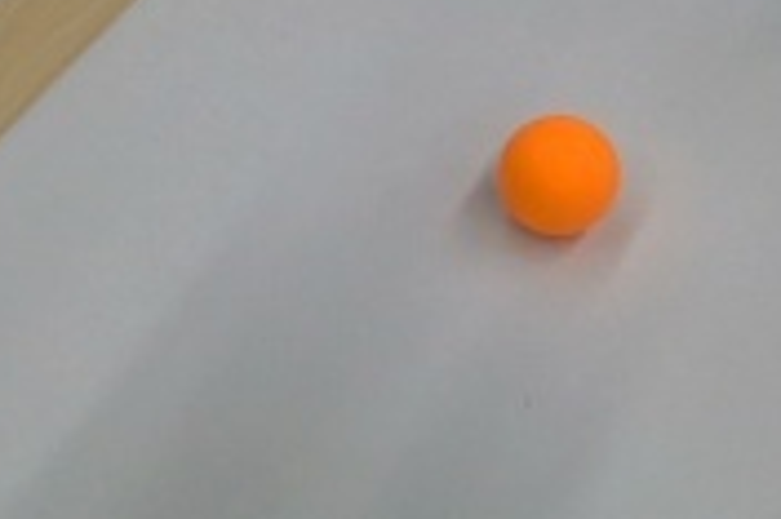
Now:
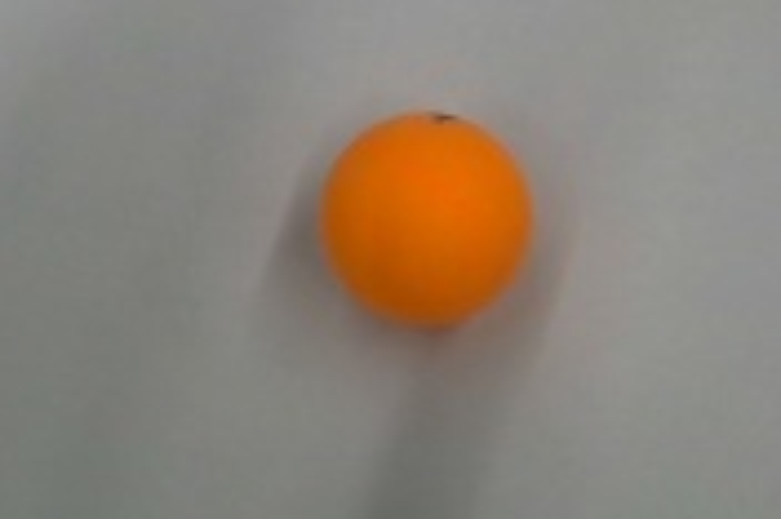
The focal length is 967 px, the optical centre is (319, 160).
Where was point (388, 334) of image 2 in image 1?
[521, 261]
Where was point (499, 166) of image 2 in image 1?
[602, 152]
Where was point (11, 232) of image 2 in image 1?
[302, 178]
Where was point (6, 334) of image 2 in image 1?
[290, 229]
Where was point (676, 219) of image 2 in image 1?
[710, 228]
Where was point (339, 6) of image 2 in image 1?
[522, 92]
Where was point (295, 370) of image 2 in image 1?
[461, 271]
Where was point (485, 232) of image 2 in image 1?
[589, 180]
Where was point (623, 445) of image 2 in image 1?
[655, 339]
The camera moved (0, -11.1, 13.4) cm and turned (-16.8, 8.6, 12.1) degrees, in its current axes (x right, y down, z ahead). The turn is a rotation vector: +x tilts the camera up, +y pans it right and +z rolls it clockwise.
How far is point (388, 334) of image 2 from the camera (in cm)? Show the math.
Match in image 1: (521, 261)
Lens distortion: small
Corrected for the turn = (521, 261) rotated by (16.8, -8.6, -12.1) degrees = (362, -52)
Parallax in y = -52 - 334 = -386 px
Pixels from centre = -52 - 160 = -212 px
Depth = (focal length × move down - pixels from centre × move ahead) / parallax = (967 × (-11.1) - (-212) × 13.4) / (-386) = (-10733.7 - (-2840.8)) / (-386) = -7892.9 / (-386) = 20.4 cm
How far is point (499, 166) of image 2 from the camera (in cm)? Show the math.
Match in image 1: (602, 152)
Lens distortion: small
Corrected for the turn = (602, 152) rotated by (16.8, -8.6, -12.1) degrees = (422, -181)
Parallax in y = -181 - 166 = -347 px
Pixels from centre = -181 - 160 = -341 px
Depth = (focal length × move down - pixels from centre × move ahead) / parallax = (967 × (-11.1) - (-341) × 13.4) / (-347) = (-10733.7 - (-4569.4)) / (-347) = -6164.3 / (-347) = 17.8 cm
